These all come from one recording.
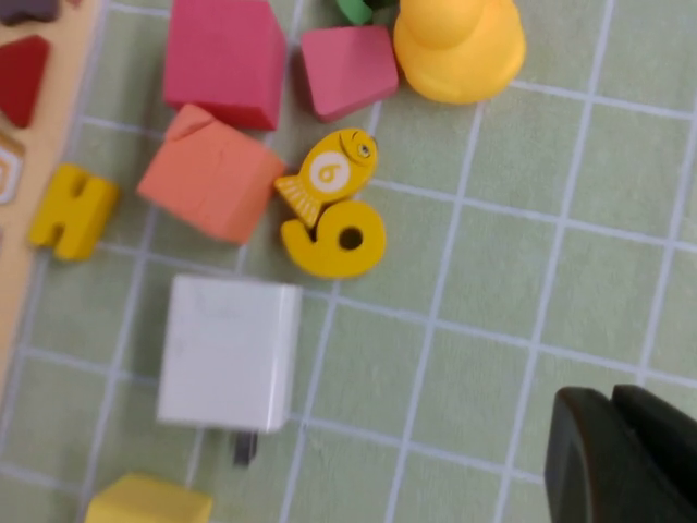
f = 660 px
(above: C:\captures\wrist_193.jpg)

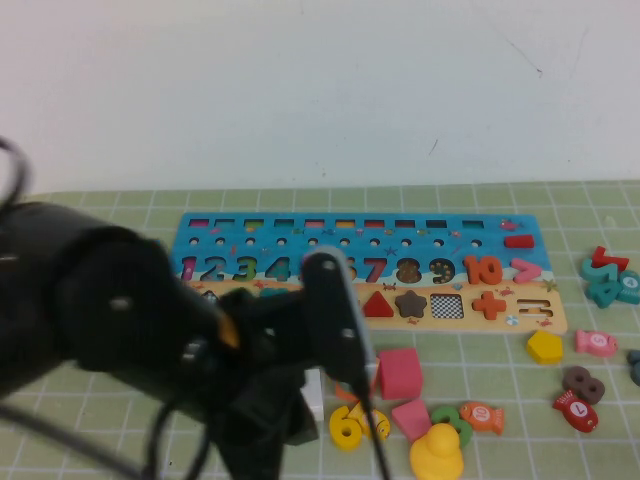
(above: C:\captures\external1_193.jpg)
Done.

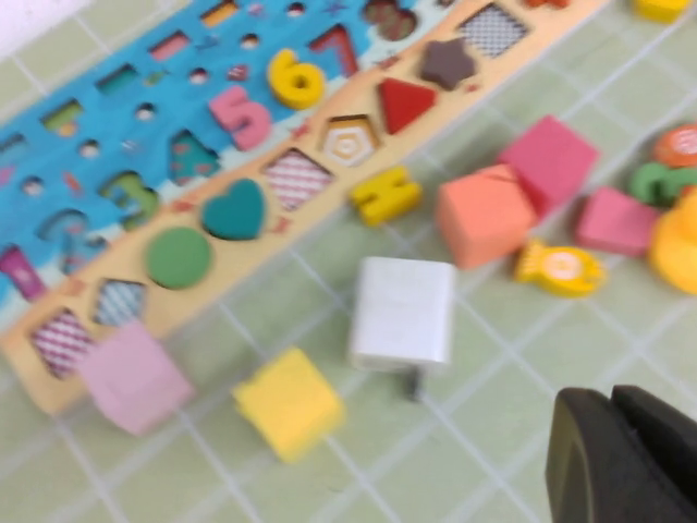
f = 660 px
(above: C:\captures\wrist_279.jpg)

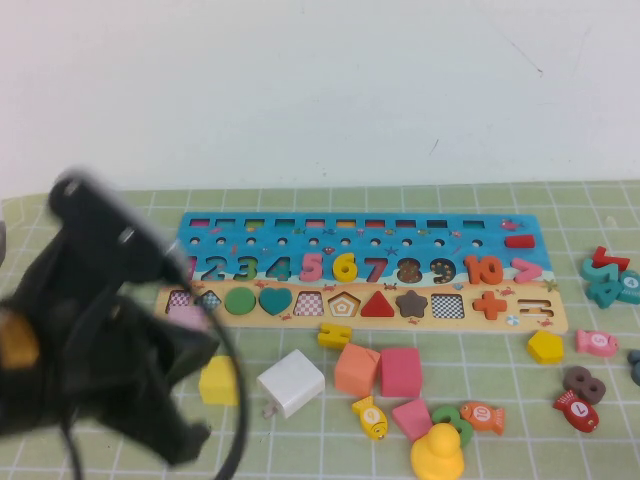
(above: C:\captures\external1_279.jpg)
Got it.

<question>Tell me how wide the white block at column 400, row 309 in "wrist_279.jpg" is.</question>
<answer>4.7 centimetres.</answer>
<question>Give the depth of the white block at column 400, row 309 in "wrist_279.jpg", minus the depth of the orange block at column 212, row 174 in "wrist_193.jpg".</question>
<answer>8.6 centimetres.</answer>
